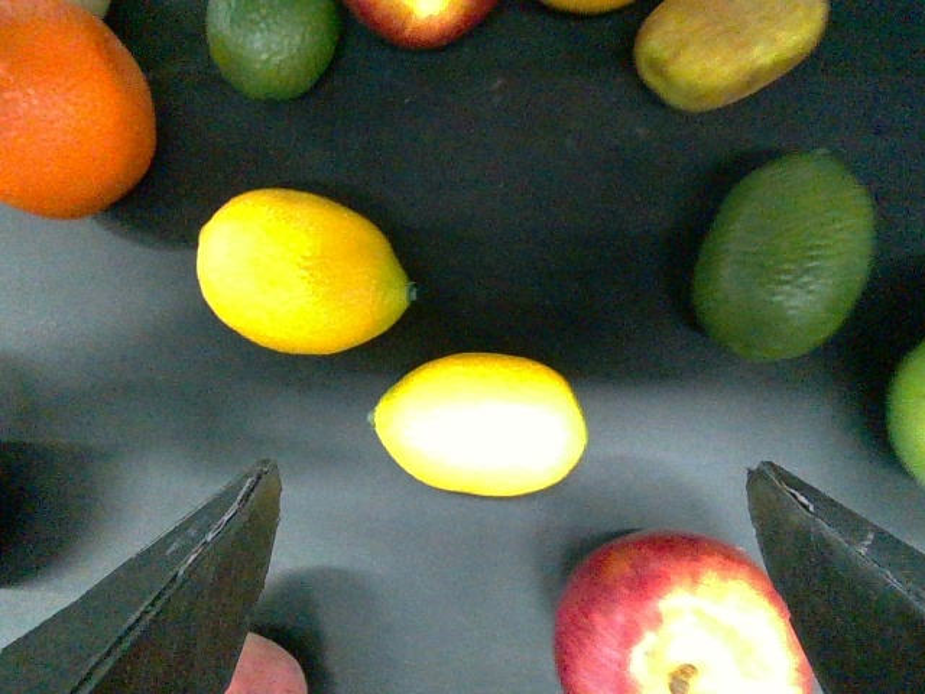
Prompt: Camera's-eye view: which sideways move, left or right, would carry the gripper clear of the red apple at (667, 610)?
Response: left

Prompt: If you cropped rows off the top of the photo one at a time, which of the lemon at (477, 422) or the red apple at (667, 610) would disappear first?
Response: the lemon

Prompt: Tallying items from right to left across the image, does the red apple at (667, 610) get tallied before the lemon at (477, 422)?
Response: yes

